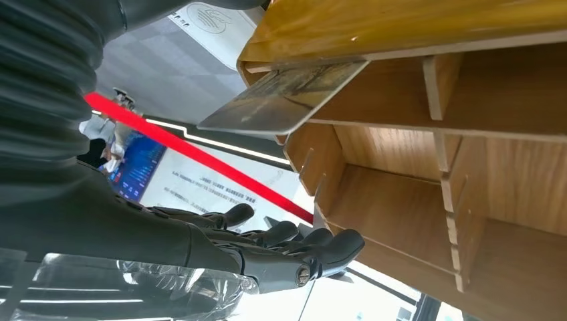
Need to know if the card at (284, 97) is further from the camera than point (452, 216). Yes or no?
no
What is the distance between point (215, 184) and the card at (284, 97), measured point to point? Spell it out.
three thousand nine hundred fourteen millimetres
Looking at this photo, what's the depth of point (186, 202)? Spell it out.
four thousand fifty-three millimetres
Which object has the greater depth, point (499, 55) or point (473, 270)?
point (473, 270)
Which is the more distant of point (289, 185) and point (215, 184)?
point (215, 184)
Estimate the distance that separates point (499, 55) and point (473, 270). Spell it out.
one hundred thirty-three millimetres
Compute the norm of the vector from point (186, 202) to point (457, 19). Spell it out.
four thousand two hundred fifty millimetres
